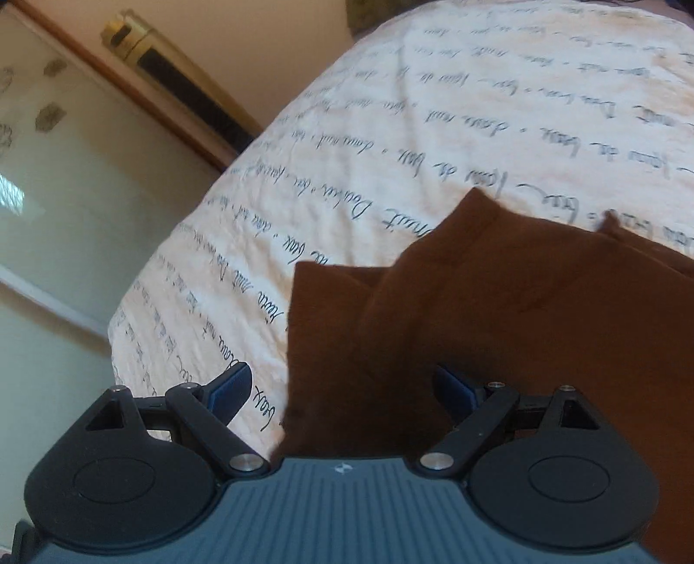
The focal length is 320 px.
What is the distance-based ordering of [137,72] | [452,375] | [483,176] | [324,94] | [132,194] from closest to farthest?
[452,375]
[483,176]
[324,94]
[137,72]
[132,194]

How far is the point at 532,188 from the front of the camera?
0.205 metres

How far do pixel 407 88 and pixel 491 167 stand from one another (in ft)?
0.558

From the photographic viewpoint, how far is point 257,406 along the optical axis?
0.258m

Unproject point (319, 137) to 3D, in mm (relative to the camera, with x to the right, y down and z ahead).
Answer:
(-32, -198, 376)

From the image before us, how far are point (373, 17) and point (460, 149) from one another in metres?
0.774

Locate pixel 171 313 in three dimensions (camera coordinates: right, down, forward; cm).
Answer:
(-24.0, 2.6, 40.5)

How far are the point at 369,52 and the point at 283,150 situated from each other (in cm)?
24.0

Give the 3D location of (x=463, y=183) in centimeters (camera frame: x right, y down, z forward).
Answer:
(9.6, -9.0, 24.2)

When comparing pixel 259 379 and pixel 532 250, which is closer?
pixel 532 250

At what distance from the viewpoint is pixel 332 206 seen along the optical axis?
309 mm

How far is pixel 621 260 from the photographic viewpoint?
0.141m

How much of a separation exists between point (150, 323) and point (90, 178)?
0.680 meters

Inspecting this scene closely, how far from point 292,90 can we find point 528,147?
89.3 cm

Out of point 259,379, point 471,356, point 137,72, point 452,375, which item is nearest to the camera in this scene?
point 452,375

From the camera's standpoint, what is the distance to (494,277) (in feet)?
0.603

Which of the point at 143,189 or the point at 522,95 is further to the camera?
the point at 143,189

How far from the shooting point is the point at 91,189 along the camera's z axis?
2.341ft

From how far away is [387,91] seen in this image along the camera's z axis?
1.132 ft

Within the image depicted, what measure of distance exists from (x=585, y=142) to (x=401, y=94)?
0.220m

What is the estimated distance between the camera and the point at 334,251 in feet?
0.920

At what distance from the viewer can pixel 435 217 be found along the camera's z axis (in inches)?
9.54

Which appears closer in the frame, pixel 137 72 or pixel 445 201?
pixel 445 201
